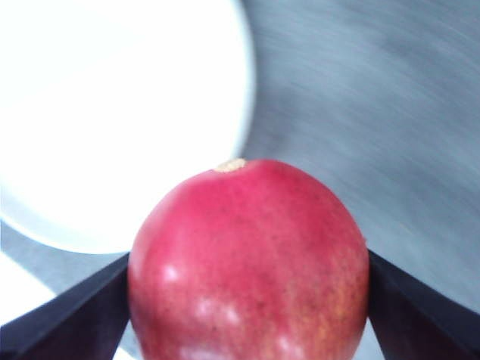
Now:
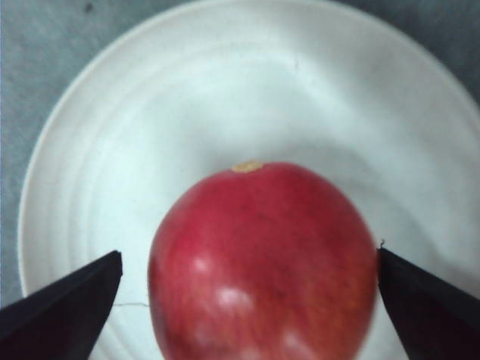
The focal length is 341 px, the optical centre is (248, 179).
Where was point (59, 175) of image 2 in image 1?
out of view
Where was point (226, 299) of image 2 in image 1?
moved
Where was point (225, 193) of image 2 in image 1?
moved
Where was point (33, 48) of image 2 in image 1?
out of view
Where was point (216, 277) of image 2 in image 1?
moved
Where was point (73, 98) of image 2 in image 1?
out of view
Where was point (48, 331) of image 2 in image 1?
on the gripper
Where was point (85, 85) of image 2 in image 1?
out of view
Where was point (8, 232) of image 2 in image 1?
out of view
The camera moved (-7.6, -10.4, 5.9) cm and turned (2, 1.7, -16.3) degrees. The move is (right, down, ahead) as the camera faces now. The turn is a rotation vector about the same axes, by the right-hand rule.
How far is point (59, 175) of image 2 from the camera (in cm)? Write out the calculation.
Same point in image 1: out of view, so can't triangulate
Depth ≈ 15.6 cm
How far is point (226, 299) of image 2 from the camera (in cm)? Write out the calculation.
Same point in image 1: it moved, so can't triangulate
Depth ≈ 8.7 cm
